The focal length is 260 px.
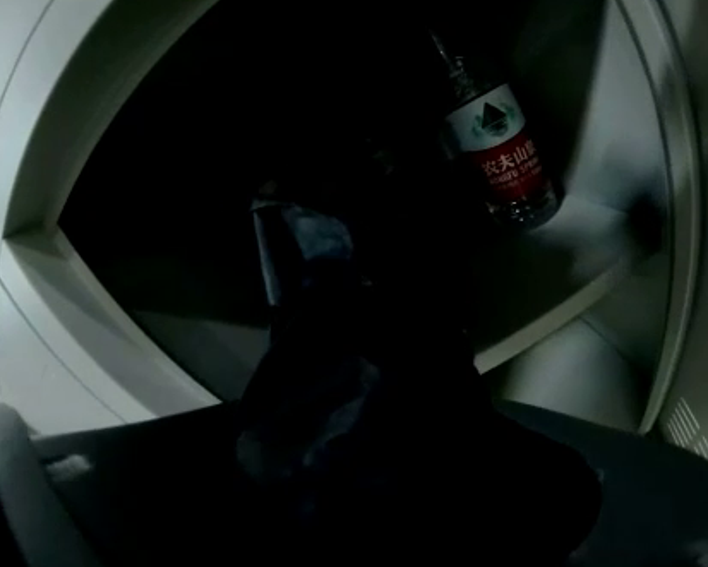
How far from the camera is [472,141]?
0.553ft

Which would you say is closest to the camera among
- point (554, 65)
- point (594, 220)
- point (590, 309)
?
point (554, 65)

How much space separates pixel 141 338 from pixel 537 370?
1.318 ft

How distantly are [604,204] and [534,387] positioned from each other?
0.241 meters

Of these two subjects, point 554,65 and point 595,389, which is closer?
point 554,65

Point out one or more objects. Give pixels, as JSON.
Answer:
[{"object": "water bottle", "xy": [506, 155]}, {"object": "dark folded umbrella", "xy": [309, 352]}, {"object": "locker", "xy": [628, 93]}]

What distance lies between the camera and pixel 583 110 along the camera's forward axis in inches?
4.52

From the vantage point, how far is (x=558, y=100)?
130 mm

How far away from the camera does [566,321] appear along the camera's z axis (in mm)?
139

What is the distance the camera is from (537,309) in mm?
146

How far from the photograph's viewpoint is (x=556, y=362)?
0.281 metres

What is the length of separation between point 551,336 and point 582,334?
0.145 feet

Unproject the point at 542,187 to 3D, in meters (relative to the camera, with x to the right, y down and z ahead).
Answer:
(0.153, -0.077, 0.173)

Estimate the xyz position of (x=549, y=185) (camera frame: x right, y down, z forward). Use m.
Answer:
(0.163, -0.081, 0.175)

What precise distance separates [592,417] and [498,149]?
300 millimetres

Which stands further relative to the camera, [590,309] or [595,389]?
[590,309]

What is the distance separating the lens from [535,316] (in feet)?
0.470

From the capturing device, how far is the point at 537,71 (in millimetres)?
128
